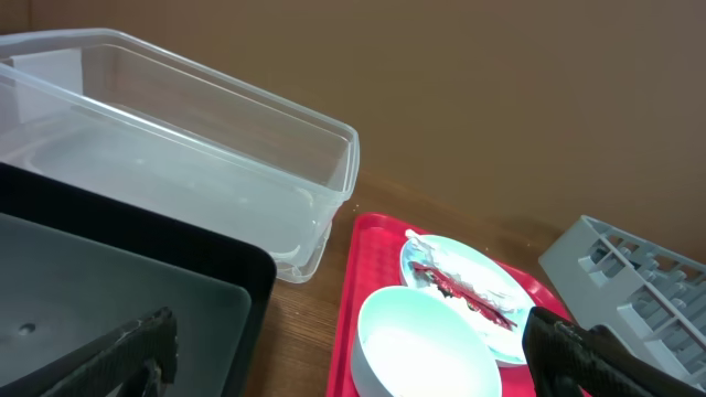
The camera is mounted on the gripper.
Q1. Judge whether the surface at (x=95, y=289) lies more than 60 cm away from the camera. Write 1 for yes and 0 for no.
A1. 0

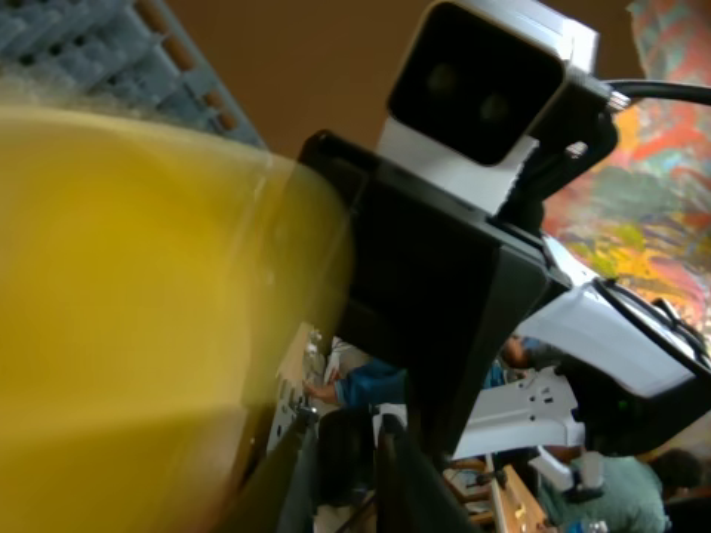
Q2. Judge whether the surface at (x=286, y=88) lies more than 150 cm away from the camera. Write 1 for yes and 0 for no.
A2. 0

